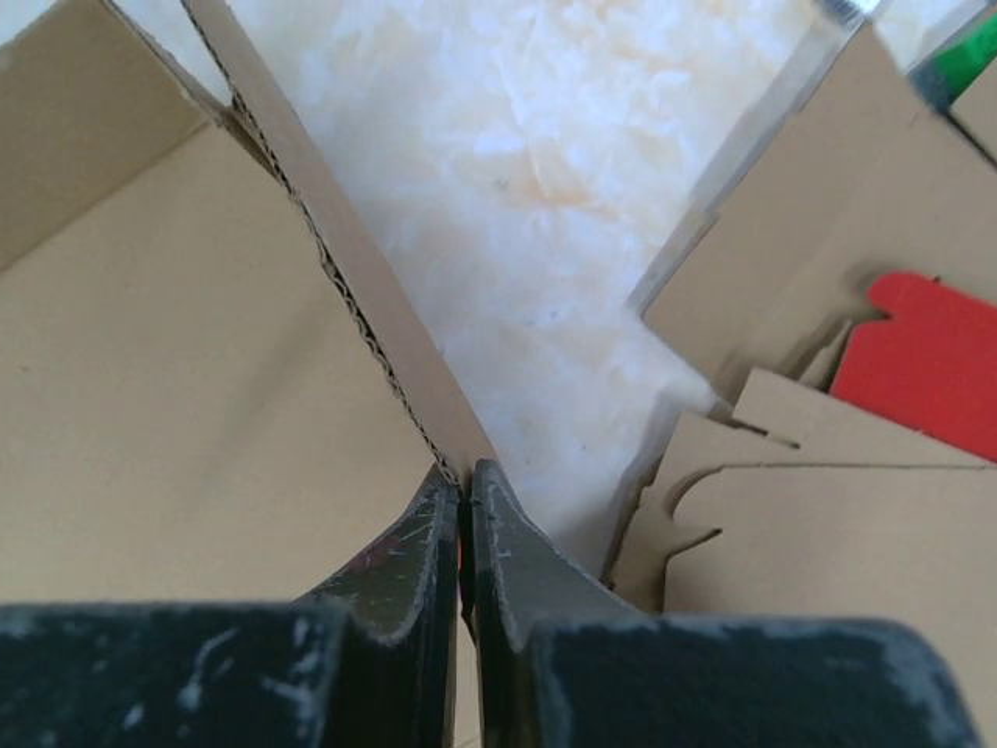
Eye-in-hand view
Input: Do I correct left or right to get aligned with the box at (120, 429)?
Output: left
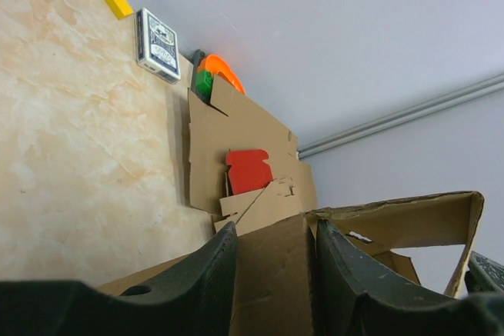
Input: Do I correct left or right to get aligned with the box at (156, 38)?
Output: left
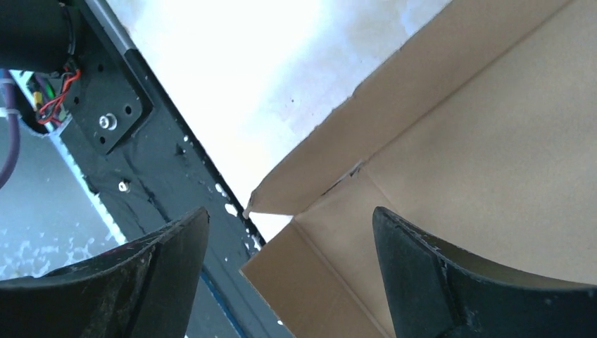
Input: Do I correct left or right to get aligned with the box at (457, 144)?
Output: right
